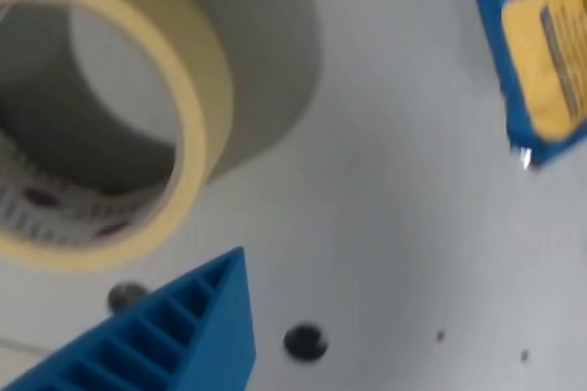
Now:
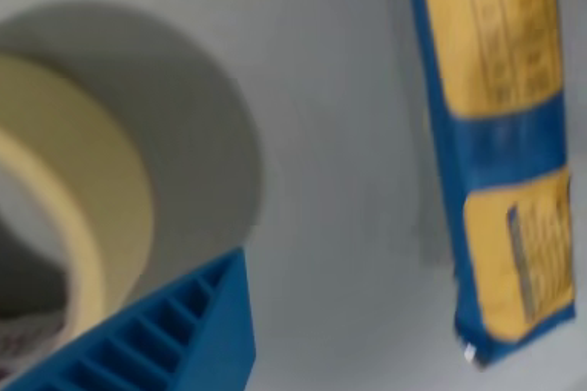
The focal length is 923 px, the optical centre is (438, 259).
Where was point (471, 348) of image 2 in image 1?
[526, 151]
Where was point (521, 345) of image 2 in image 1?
[570, 145]
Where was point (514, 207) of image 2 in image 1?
[545, 8]
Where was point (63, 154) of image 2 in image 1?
[154, 10]
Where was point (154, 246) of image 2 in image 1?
[235, 111]
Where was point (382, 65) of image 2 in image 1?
out of view
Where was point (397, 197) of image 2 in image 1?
[441, 32]
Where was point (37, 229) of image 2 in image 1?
[134, 108]
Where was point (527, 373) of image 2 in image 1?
[579, 187]
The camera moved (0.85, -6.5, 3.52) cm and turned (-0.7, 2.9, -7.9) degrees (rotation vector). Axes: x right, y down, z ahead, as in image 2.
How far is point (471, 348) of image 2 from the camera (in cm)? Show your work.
Same point in image 1: (526, 151)
Lens distortion: small
Without the rotation = (526, 151) rotated by (0.7, -2.9, 7.9) degrees = (494, 150)
Shift in y = 150 - 348 = -198 px
Pixels from centre = 150 - 259 = -109 px
Depth = (focal length × move down - pixels from centre × move ahead) / shift = (923 × (-6.5) - (-109) × 3.52) / (-198) = (-5999.5 - (-383.68)) / (-198) = -5615.82 / (-198) = 28.4 cm
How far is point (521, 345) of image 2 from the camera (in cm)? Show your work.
Same point in image 1: (570, 145)
Lens distortion: small
Without the rotation = (570, 145) rotated by (0.7, -2.9, 7.9) degrees = (538, 150)
Shift in y = 150 - 345 = -195 px
Pixels from centre = 150 - 259 = -109 px
Depth = (focal length × move down - pixels from centre × move ahead) / shift = (923 × (-6.5) - (-109) × 3.52) / (-195) = (-5999.5 - (-383.68)) / (-195) = -5615.82 / (-195) = 28.8 cm
